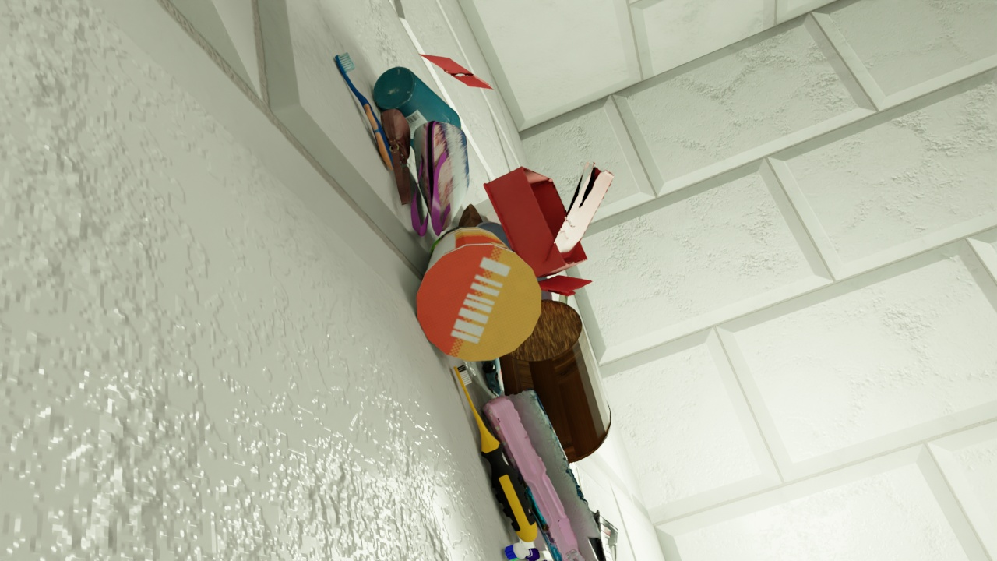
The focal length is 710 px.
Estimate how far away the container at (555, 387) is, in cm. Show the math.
Opposite edges: (544, 360), (579, 461)
Physical size ~ 12.8 cm
Size in pixels = sqrt((579 - 544)**2 + (461 - 360)**2) = 107 px
Distance = focal length * physical size / size in pixels = 710 * 12.8 / 107 = 84.9 cm
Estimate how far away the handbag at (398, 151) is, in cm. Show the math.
Opposite edges: (387, 109), (410, 203)
Physical size ~ 11.4 cm
Size in pixels = sqrt((410 - 387)**2 + (203 - 109)**2) = 97 px
Distance = focal length * physical size / size in pixels = 710 * 11.4 / 97 = 83.4 cm
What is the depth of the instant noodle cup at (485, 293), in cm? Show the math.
Opposite edges: (478, 227), (478, 361)
Physical size ~ 14.3 cm
Size in pixels = 361 - 227 = 134 px
Distance = focal length * physical size / size in pixels = 710 * 14.3 / 134 = 75.8 cm
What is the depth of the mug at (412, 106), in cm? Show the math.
Opposite edges: (395, 66), (460, 127)
Physical size ~ 11.4 cm
Size in pixels = sqrt((460 - 395)**2 + (127 - 66)**2) = 89 px
Distance = focal length * physical size / size in pixels = 710 * 11.4 / 89 = 90.9 cm
